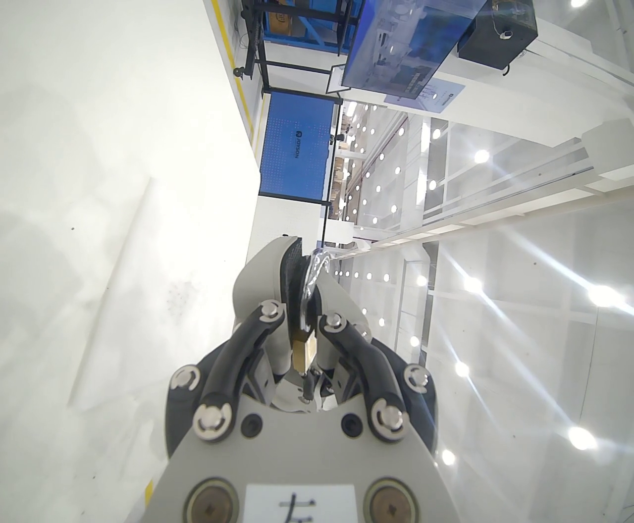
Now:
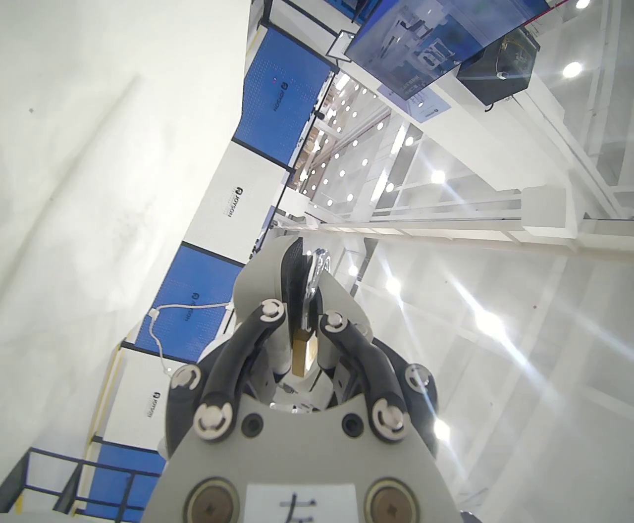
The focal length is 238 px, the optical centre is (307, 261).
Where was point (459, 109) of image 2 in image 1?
[474, 84]
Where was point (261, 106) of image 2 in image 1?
[285, 159]
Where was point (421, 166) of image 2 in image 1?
[459, 153]
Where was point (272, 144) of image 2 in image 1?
[302, 187]
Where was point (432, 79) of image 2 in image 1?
[433, 69]
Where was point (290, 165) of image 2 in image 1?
[324, 199]
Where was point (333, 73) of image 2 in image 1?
[337, 105]
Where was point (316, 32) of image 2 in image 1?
[312, 78]
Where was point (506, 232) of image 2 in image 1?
[583, 187]
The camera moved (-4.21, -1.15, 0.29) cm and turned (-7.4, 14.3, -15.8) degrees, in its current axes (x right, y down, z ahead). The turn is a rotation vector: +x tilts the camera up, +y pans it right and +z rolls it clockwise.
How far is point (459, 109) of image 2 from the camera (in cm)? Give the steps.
In image 1: (474, 84)
Lens distortion: too large to triangulate
Depth by eye ≈ 251.6 cm
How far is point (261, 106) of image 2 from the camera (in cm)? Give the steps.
In image 1: (285, 159)
Lens distortion: small
With the camera's turn undone = (285, 159) rotated by (7.4, -14.3, 15.8) degrees = (257, 104)
Disparity in x = 257 − 261 = -4 px, too small to triangulate
Depth by eye ≈ 272.7 cm
